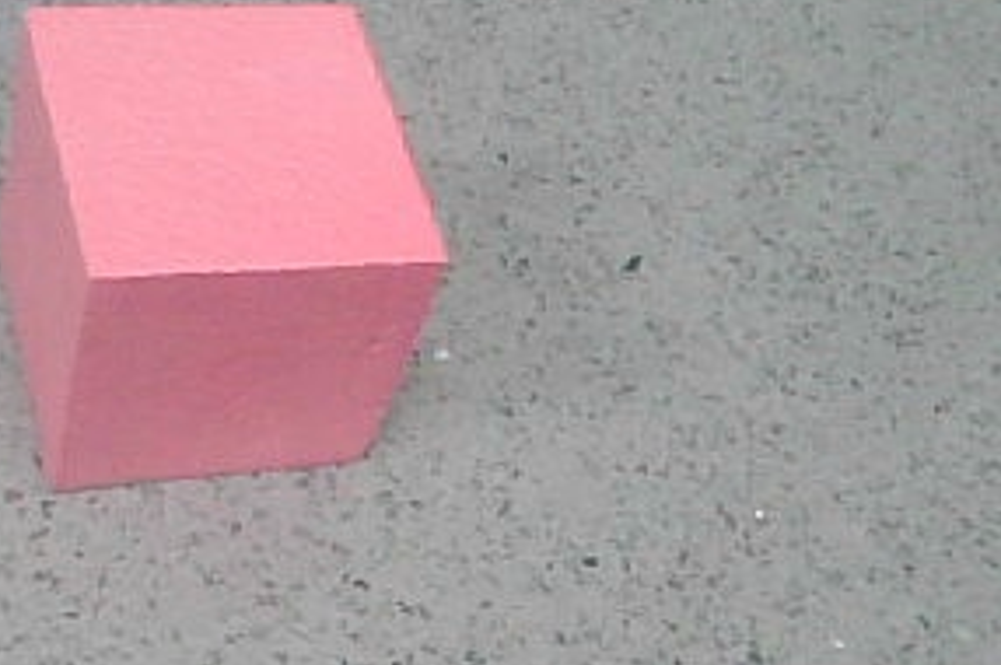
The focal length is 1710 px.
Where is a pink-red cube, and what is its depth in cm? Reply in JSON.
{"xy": [222, 246], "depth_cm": 26.6}
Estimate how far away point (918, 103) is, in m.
0.411
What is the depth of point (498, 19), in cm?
39.9
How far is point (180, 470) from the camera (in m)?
0.306
